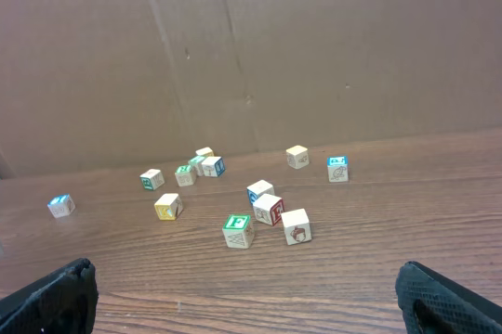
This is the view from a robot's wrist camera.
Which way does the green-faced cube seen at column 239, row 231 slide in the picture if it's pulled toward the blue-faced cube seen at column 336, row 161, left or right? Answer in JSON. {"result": "right"}
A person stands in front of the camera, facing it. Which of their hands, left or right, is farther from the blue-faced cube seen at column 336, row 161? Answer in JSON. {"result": "right"}
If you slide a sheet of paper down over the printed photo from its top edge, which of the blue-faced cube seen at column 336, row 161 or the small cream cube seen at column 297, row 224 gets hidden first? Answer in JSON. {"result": "the blue-faced cube"}
